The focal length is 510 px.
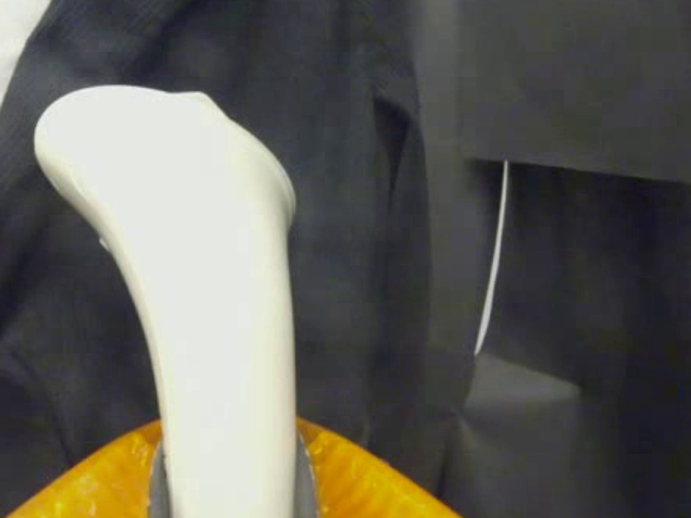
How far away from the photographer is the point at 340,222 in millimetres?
230

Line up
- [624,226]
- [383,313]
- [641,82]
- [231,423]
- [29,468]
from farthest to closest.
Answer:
[624,226]
[641,82]
[383,313]
[29,468]
[231,423]

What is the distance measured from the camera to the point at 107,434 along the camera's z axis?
20.3cm

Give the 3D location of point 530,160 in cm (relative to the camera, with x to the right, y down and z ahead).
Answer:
(26.2, -14.8, 66.1)

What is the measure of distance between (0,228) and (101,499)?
0.134 m

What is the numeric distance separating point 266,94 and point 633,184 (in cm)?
56.8

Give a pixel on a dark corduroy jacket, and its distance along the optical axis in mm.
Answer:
[225,41], 194 mm

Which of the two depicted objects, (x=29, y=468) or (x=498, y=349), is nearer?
(x=29, y=468)

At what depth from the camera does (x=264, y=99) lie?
20.8cm

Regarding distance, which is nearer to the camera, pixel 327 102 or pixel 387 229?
pixel 327 102

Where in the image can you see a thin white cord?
(495, 261)

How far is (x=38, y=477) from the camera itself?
18.7 cm

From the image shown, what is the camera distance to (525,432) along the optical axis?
81.3 centimetres

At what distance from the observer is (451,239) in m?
0.818

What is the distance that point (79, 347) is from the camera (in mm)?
191

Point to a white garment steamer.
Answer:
(195, 278)

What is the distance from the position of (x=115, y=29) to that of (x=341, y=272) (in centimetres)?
15.7

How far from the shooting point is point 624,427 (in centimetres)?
65.5

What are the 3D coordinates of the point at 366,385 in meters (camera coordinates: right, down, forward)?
(0.013, 0.075, 0.255)

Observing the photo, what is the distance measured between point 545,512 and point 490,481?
0.141 meters
